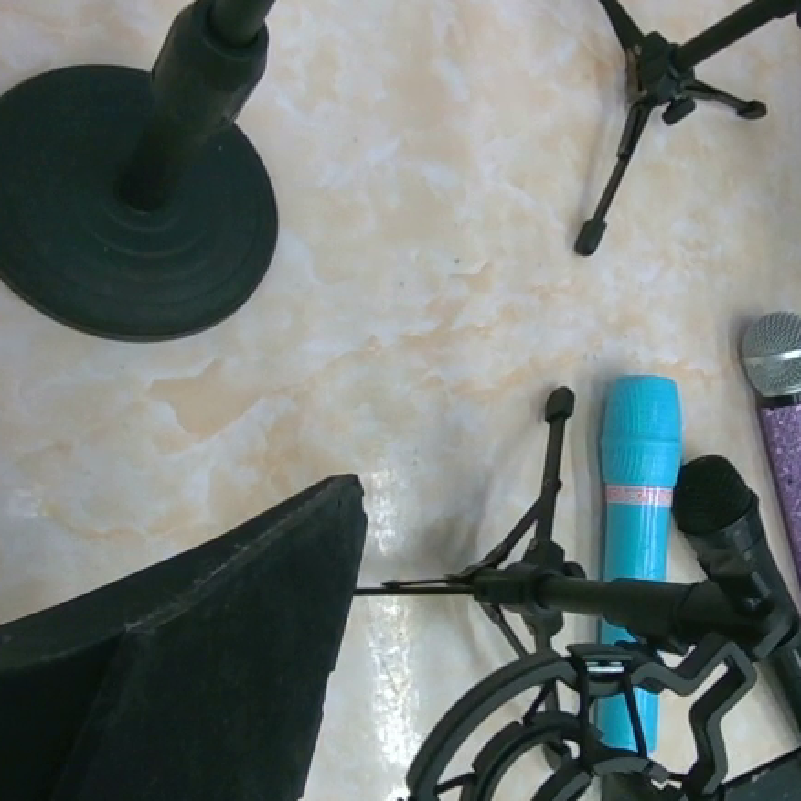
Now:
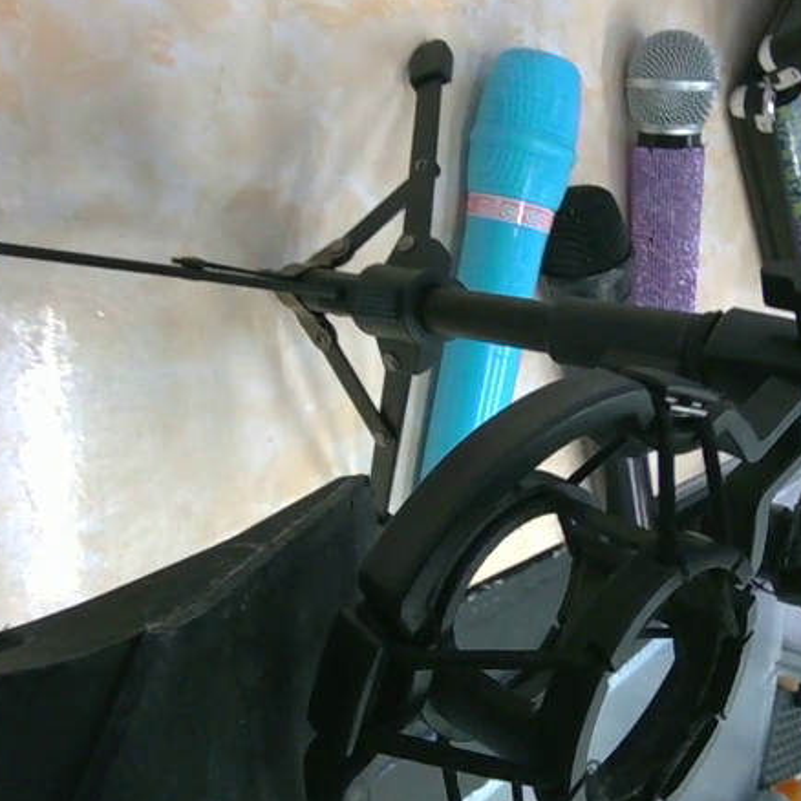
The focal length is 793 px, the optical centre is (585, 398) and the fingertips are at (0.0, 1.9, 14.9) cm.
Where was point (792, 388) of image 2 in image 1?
[720, 639]
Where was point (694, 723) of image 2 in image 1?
out of view
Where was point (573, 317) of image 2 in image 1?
[617, 592]
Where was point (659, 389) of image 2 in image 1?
[577, 658]
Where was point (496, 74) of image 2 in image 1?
[611, 396]
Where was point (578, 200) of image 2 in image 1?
[693, 473]
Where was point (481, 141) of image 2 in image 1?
[607, 448]
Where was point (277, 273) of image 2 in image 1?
[456, 576]
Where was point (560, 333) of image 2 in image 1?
[611, 605]
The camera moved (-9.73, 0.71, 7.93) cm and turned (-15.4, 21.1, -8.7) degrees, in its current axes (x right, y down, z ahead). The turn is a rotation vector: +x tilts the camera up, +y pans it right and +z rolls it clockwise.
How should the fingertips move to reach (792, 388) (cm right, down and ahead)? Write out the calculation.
In image 1: (720, 639)
Lens distortion: small
Corrected for the turn = (720, 639) rotated by (15.4, -21.1, 8.7) degrees = (403, 414)
Disparity in x = 403 − 792 = -389 px
Pixels from centre = 403 − 585 = -182 px
Depth = (focal length × move right − pixels from centre × move ahead) ÷ disparity = (793 × (-9.73) − (-182) × 7.93) ÷ (-389) = (-7715.89 − (-1443.26)) ÷ (-389) = -6272.63 ÷ (-389) = 16.1 cm
Right of the camera = (x − centre x) × depth ÷ focal length = (792 − 585) × 16.1 ÷ 793 = 4.2 cm
Down from the camera = (y − centre y) × depth ÷ focal length = (388 − 398) × 16.1 ÷ 793 = -0.2 cm
Offset = (right, down, depth) − fingertips = (4.2, -0.2, 16.1) − (0.0, 1.9, 14.9) = (4.2, -2.1, 1.2) cm
If I closed now, would that point be between the fingertips? no
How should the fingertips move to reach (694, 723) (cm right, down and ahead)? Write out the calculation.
In image 1: out of view, so can't triangulate
Depth by eye ≈ 14.6 cm
Right of the camera = (x − centre x) × depth ÷ focal length = (694 − 585) × 14.6 ÷ 793 = 2.0 cm
Down from the camera = (y − centre y) × depth ÷ focal length = (723 − 398) × 14.6 ÷ 793 = 6.0 cm
Offset = (right, down, depth) − fingertips = (2.0, 6.0, 14.6) − (0.0, 1.9, 14.9) = (2.0, 4.1, -0.3) cm
If I closed now, would that point be between the fingertips? no
